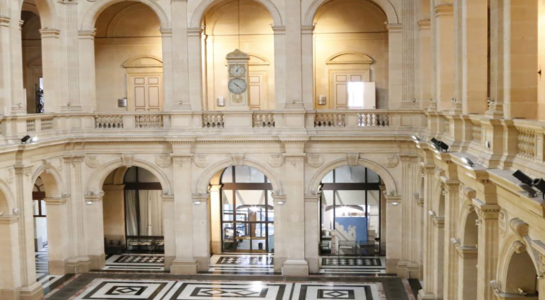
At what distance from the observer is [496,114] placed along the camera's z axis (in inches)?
404

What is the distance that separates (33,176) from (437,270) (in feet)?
41.5

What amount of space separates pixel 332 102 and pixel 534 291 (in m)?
14.9

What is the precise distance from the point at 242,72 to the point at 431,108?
799 centimetres

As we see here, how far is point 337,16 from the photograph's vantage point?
2347cm

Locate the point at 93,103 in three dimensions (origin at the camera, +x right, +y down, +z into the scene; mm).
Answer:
(-6630, -1723, 21722)

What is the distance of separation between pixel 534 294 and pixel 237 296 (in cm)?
1122

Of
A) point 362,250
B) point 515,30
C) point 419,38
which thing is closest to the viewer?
point 515,30

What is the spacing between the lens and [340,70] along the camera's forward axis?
23.7 meters

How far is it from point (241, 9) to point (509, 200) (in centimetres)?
1613

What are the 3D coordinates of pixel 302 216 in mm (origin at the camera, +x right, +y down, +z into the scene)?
(1048, 2332, 21034)

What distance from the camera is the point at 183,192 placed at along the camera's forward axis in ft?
69.5

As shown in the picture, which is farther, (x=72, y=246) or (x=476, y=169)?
(x=72, y=246)

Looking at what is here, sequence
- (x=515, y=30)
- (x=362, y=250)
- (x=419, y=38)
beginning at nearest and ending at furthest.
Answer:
(x=515, y=30), (x=419, y=38), (x=362, y=250)

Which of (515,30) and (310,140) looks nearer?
(515,30)

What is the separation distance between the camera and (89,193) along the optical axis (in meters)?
21.7

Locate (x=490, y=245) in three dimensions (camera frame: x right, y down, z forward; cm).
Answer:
(382, 168, 1055)

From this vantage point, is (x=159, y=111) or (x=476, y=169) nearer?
(x=476, y=169)

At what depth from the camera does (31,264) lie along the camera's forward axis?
60.9 feet

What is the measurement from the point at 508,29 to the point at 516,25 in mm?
133

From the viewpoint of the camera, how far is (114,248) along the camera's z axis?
989 inches

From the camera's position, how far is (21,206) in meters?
18.1

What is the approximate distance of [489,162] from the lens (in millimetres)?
10257
